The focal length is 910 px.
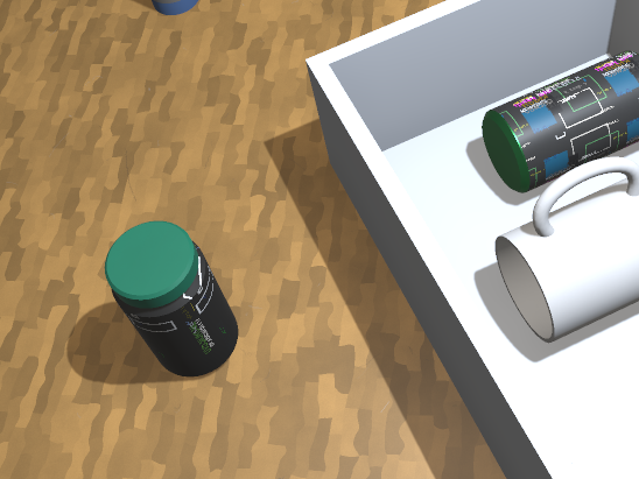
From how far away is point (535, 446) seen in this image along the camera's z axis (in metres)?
0.459

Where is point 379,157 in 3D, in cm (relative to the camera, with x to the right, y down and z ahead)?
(3.8, -5.2, 57.1)

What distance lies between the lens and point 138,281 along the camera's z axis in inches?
21.78

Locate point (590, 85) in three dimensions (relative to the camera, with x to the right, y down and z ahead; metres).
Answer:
(0.193, -0.110, 0.641)

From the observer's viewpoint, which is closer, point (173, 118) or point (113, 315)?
point (113, 315)

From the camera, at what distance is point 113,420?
0.636m

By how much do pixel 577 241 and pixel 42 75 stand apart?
516mm

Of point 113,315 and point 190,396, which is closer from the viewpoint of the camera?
point 190,396

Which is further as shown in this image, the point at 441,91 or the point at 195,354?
the point at 441,91

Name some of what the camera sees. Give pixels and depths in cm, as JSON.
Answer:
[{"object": "mug", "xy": [599, 247], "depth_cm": 56.1}, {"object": "can", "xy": [575, 120], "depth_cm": 63.3}, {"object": "jar", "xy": [171, 297], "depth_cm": 55.4}]

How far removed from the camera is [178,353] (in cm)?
60.6

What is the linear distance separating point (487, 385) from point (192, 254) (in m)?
0.194

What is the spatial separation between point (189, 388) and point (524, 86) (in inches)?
13.98

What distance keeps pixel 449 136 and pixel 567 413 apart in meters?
0.242

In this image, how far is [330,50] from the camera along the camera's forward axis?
0.627 meters

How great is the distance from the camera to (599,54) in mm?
736

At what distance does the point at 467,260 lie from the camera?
65.7cm

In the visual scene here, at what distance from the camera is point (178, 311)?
564mm
